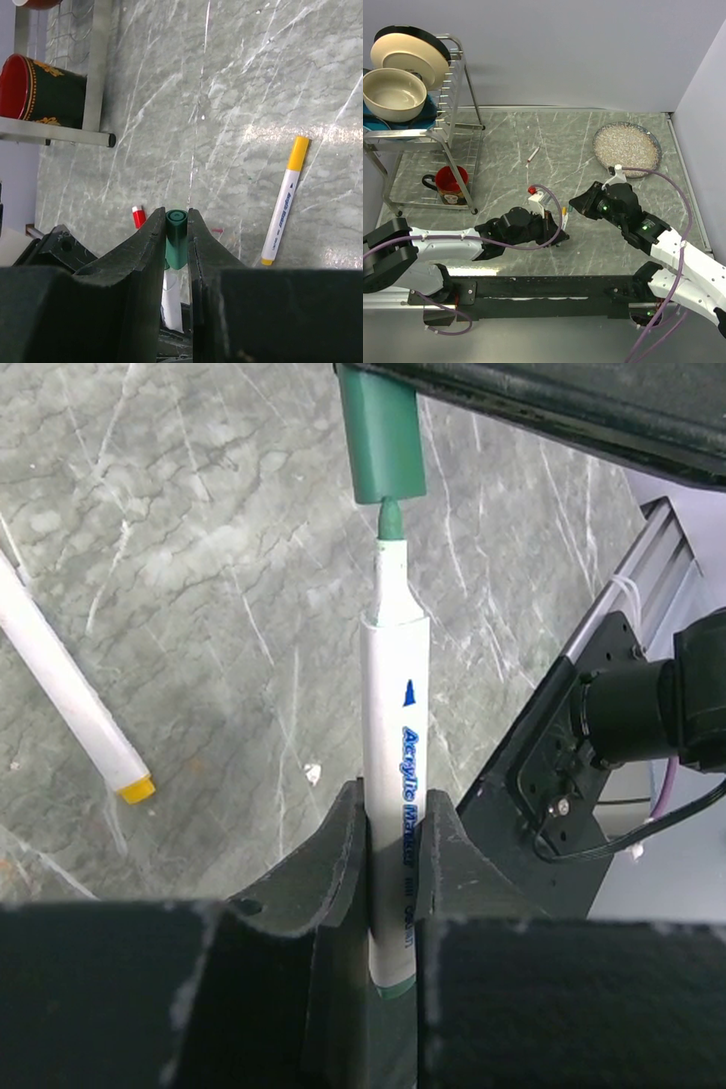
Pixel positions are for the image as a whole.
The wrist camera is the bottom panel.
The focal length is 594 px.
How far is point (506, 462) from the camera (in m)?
0.395
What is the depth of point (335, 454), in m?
0.292
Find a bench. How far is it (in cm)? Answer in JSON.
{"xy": [176, 545], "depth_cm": 22.9}
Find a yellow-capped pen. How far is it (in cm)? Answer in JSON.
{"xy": [46, 652], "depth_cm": 18.6}
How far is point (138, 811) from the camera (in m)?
0.207
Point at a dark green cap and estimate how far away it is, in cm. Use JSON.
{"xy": [381, 440], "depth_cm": 9.2}
